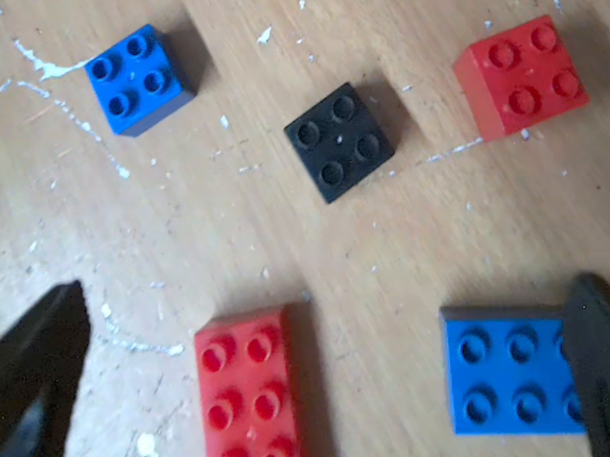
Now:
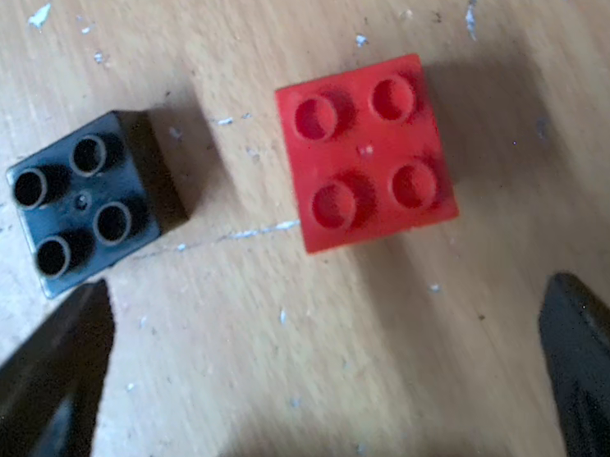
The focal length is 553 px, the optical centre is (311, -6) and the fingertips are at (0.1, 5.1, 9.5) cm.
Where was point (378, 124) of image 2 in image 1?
[536, 54]
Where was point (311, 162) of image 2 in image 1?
[499, 82]
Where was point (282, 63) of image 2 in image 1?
[438, 45]
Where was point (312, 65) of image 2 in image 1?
[458, 43]
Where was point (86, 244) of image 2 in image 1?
[349, 164]
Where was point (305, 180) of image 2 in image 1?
[498, 92]
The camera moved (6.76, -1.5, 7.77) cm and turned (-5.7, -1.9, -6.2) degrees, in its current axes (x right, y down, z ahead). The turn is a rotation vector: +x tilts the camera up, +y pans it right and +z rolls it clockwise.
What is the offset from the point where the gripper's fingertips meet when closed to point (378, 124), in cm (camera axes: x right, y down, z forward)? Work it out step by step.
Same point in image 1: (536, 54)
Lens distortion: small
Without the rotation = (536, 54) rotated by (5.7, 1.9, 6.2) degrees = (551, 24)
Disparity in x = 551 - 378 = 173 px
Pixels from centre = 551 - 311 = 240 px
Depth = (focal length * move right - pixels from centre * move ahead) / disparity = (553 * 6.76 - 240 * 7.77) / 173 = (3738.28 - 1864.8) / 173 = 1873.48 / 173 = 10.8 cm
Right of the camera ~ 1.3 cm
Down from the camera ~ 2.4 cm
From the fingertips = (right, down, depth) - fingertips = (1.3, 2.4, 10.8) - (0.1, 5.1, 9.5) = (1.2, -2.7, 1.3) cm
Between the fingers? no
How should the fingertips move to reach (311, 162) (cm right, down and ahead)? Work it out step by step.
Same point in image 1: (499, 82)
Lens distortion: small
Without the rotation = (499, 82) rotated by (5.7, 1.9, 6.2) degrees = (509, 48)
Disparity in x = 509 - 311 = 198 px
Pixels from centre = 509 - 311 = 198 px
Depth = (focal length * move right - pixels from centre * move ahead) / disparity = (553 * 6.76 - 198 * 7.77) / 198 = (3738.28 - 1538.46) / 198 = 2199.82 / 198 = 11.1 cm
Right of the camera ~ 0.0 cm
Down from the camera ~ 3.1 cm
From the fingertips = (right, down, depth) - fingertips = (0.0, 3.1, 11.1) - (0.1, 5.1, 9.5) = (-0.1, -2.0, 1.6) cm
Between the fingers? no
